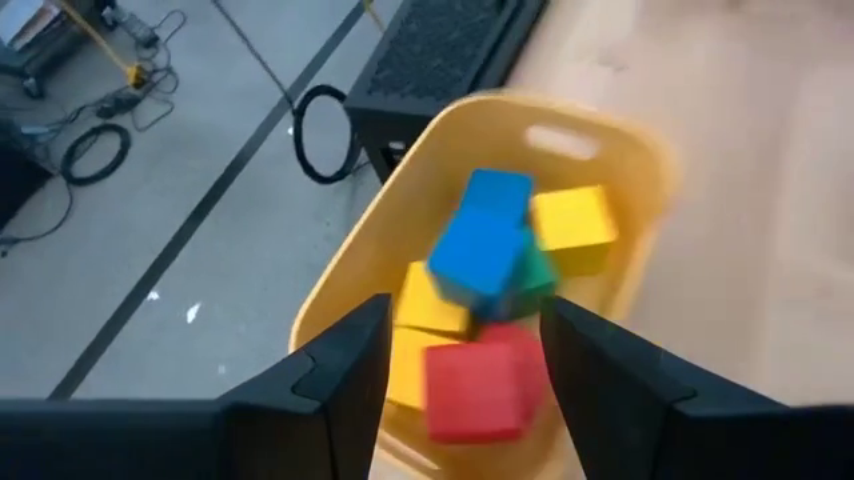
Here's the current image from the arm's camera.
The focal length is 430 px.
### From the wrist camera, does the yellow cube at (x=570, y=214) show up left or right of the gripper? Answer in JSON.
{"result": "right"}

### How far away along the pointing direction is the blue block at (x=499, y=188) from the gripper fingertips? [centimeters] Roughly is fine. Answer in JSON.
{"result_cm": 10}

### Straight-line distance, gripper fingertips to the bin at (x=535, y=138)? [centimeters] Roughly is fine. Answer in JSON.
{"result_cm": 12}

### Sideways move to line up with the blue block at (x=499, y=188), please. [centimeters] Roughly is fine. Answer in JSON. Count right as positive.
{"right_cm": 2}

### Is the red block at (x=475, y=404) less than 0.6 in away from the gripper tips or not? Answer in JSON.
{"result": false}

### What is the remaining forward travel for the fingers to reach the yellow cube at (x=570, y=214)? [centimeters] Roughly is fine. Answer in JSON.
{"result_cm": 8}

